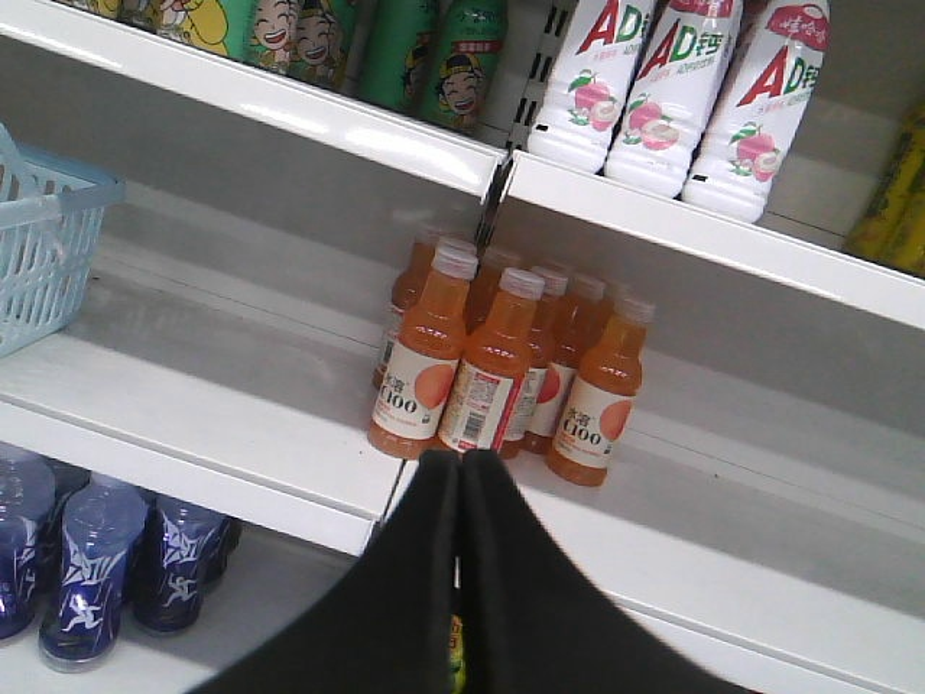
- how far forward along the tool axis is the shelf board at <451, 159> relative to the finger tips
- 38.5cm
